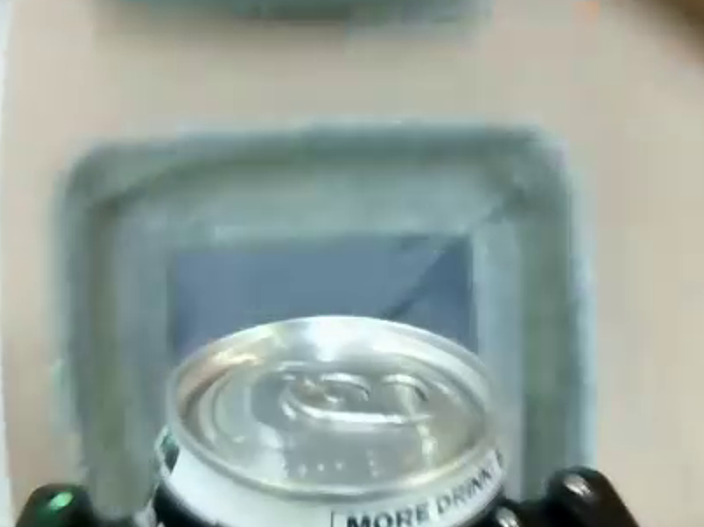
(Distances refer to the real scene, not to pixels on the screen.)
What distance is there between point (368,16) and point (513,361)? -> 20.8cm
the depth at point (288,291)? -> 32.5cm
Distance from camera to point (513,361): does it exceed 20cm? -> Yes
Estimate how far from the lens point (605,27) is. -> 35.6cm
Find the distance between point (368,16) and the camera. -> 34.3cm
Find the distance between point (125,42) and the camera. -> 33.5cm
